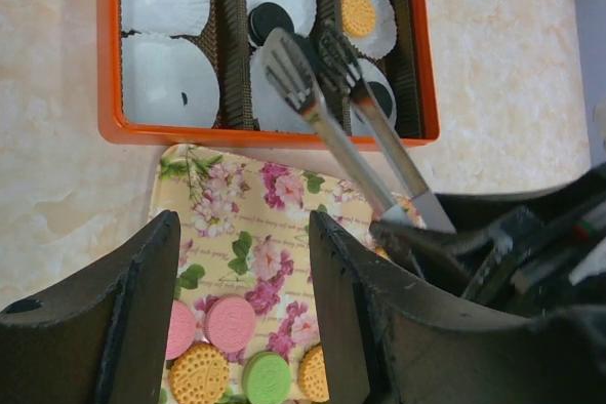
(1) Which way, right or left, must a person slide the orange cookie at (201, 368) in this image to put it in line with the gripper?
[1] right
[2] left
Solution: [1] right
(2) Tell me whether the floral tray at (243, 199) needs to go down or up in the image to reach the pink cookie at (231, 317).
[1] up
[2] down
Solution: [2] down
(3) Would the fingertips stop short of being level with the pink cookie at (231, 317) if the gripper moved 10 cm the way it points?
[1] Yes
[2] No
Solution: [2] No
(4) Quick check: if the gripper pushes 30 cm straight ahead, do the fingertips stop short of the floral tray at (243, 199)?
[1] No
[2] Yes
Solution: [1] No
